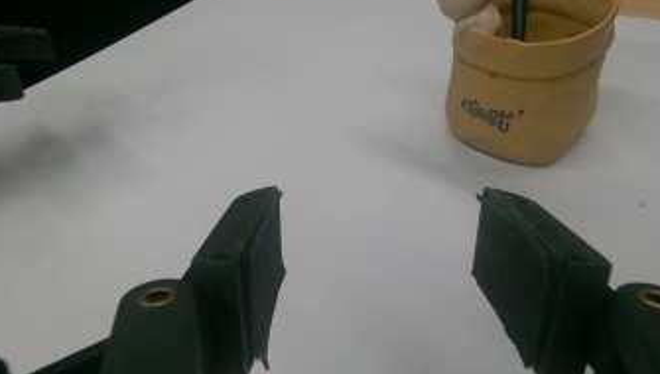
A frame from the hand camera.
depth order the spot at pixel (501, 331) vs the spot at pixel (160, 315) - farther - The spot at pixel (501, 331)
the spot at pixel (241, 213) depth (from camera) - 9 centimeters
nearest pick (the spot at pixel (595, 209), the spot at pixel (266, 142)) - The spot at pixel (595, 209)
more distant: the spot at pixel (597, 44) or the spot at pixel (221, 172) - The spot at pixel (221, 172)
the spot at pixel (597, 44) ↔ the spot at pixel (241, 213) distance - 19 centimeters
